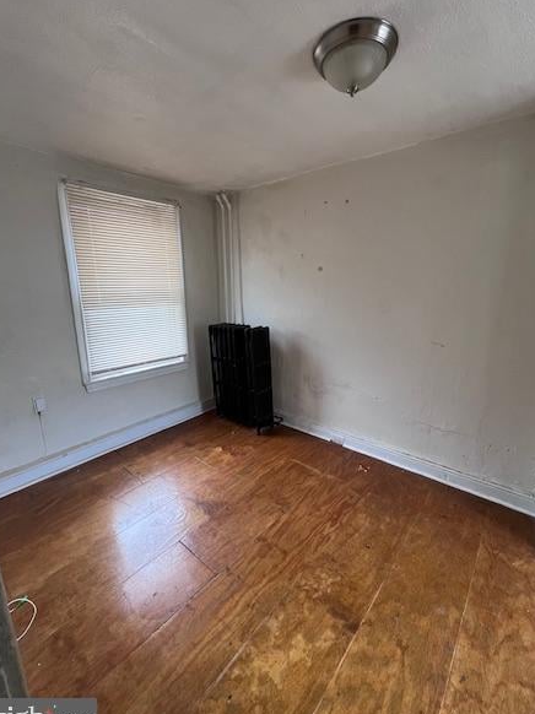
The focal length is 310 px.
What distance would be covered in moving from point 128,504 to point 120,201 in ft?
7.37

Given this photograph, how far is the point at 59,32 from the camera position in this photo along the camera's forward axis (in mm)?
1042

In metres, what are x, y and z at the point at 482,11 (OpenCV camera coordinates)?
(0.71, -1.14, 1.01)

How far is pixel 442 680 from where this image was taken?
1161 millimetres

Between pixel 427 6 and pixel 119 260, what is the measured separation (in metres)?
2.33

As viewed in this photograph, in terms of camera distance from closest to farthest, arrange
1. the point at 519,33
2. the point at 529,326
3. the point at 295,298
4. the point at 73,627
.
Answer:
the point at 519,33 < the point at 73,627 < the point at 529,326 < the point at 295,298

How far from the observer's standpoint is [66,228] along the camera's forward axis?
7.16ft

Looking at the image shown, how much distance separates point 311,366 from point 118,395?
168cm

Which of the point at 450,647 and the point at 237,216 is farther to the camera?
the point at 237,216

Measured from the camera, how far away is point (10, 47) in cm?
110

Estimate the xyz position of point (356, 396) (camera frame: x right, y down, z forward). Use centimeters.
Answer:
(72, 32, 259)

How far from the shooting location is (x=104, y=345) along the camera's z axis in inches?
99.6

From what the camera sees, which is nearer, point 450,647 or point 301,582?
point 450,647

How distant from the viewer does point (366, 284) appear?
2351mm

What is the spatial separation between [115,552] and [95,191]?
7.89 ft

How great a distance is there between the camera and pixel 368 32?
1061 mm

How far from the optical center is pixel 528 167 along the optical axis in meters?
1.68

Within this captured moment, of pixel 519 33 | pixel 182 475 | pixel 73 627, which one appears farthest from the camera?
pixel 182 475

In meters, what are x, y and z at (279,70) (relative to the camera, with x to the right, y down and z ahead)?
(0.05, -1.20, 1.27)

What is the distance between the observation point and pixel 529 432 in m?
1.89

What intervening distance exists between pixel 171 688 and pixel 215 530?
70 cm

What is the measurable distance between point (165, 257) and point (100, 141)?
1.04 meters

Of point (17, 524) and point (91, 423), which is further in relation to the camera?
point (91, 423)
